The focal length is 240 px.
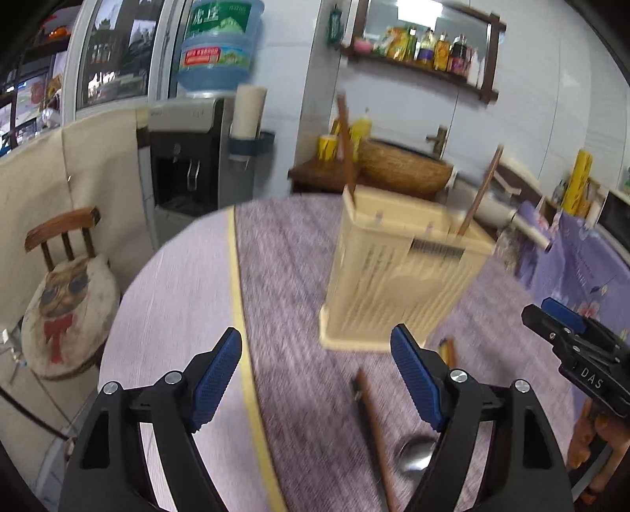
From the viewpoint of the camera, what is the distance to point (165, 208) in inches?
30.22

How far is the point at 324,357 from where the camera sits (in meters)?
0.245

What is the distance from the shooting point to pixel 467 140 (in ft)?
2.926

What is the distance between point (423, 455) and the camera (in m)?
0.144

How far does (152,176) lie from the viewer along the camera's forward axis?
702 mm

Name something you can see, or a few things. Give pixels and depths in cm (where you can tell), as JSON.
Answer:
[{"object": "long brown wooden chopstick", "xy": [374, 429], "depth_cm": 18.2}, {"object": "blue bottle", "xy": [214, 51]}, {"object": "cat-face cushion", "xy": [66, 291]}, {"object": "purple striped cloth", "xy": [284, 275], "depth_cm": 34.0}, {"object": "beige slatted plastic utensil holder", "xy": [398, 279], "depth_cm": 19.5}, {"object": "metal spoon", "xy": [414, 455], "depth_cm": 14.6}]

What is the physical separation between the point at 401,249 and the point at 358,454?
18.2cm

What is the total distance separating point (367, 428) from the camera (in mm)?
183

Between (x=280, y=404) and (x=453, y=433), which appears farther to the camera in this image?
(x=280, y=404)

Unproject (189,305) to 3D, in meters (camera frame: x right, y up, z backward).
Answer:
(-0.155, -0.050, -0.264)

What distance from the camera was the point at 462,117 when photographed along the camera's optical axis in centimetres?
83.9

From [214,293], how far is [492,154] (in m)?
1.311

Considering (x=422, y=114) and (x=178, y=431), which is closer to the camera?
(x=178, y=431)

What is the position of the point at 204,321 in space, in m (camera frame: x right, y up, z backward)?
(-0.128, -0.066, -0.251)

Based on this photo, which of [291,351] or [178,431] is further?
[291,351]

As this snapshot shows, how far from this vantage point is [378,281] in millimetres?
197

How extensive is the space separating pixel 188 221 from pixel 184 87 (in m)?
0.486

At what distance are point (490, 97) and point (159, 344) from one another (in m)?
1.386
